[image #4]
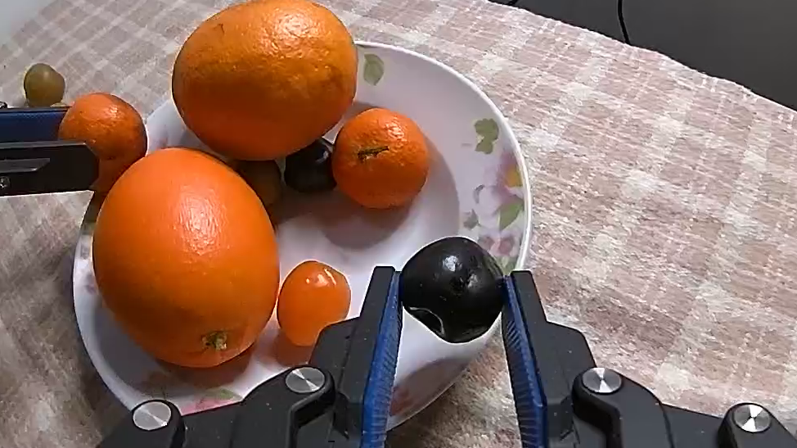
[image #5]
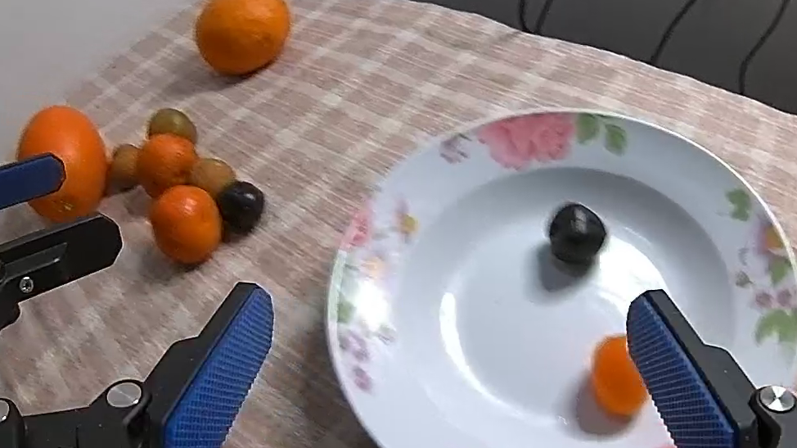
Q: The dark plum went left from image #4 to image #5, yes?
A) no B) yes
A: A
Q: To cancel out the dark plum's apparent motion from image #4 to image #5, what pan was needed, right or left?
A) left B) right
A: B
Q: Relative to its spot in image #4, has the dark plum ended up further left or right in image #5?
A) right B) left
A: A
